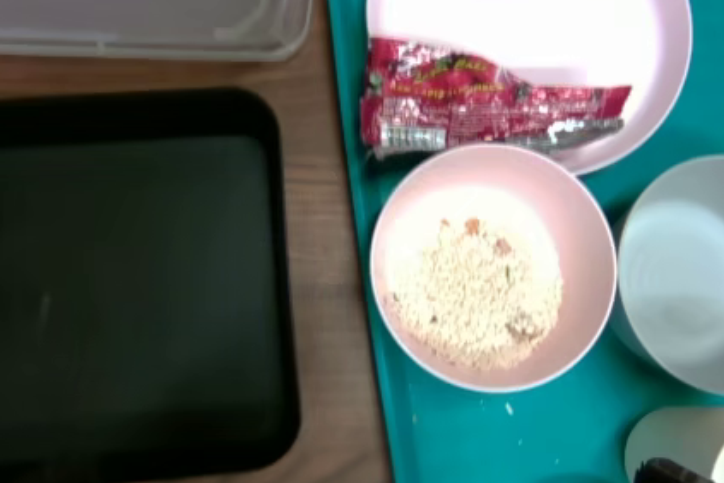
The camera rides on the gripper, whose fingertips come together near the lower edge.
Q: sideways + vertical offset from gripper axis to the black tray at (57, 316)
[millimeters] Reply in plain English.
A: To center the black tray at (57, 316) on the tool axis, the gripper moves 164 mm left and 72 mm down.
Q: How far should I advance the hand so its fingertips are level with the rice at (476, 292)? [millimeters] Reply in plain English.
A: The gripper's remaining advance to be level with the rice at (476, 292) is 192 mm.
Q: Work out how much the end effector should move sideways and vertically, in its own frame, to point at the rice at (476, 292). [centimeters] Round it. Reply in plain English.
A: To center the rice at (476, 292) on the tool axis, the gripper moves 6 cm right and 6 cm down.
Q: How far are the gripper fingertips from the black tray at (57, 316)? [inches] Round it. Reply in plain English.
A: Straight-line range from the fingertips to the black tray at (57, 316): 10 in.
